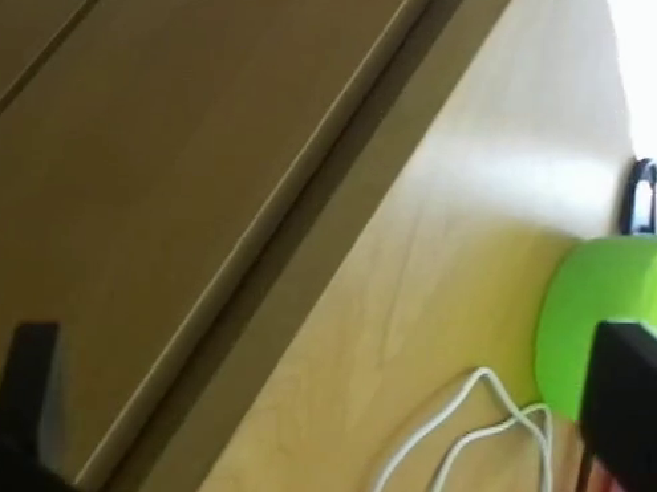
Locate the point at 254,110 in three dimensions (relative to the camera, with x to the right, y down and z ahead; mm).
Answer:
(-34, -62, 445)

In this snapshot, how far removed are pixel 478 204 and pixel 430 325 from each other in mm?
59

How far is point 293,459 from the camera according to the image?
369 mm

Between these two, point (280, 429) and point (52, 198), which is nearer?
point (280, 429)

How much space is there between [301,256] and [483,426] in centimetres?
17.2

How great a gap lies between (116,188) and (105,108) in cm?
6.7

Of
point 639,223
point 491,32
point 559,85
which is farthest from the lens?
point 639,223

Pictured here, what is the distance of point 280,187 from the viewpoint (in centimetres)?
40.7

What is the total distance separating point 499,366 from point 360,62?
17.0cm

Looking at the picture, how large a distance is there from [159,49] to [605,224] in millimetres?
273

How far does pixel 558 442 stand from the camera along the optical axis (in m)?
0.586

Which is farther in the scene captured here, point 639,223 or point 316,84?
point 639,223

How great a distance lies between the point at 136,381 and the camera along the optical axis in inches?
14.13

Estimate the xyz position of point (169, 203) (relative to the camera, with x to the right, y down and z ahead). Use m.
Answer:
(-0.070, -0.019, 0.422)

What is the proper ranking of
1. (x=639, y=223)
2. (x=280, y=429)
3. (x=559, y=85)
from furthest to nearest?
1. (x=639, y=223)
2. (x=559, y=85)
3. (x=280, y=429)

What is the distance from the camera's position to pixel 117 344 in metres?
0.376

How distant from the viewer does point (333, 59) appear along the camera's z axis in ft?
1.477

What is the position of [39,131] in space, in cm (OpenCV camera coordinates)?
(-15.2, -6.1, 49.7)

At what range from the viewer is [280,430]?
1.172ft

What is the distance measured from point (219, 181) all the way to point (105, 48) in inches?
6.18

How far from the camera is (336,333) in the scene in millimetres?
378

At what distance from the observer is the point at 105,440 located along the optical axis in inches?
13.61

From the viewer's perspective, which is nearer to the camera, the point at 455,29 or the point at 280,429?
the point at 280,429
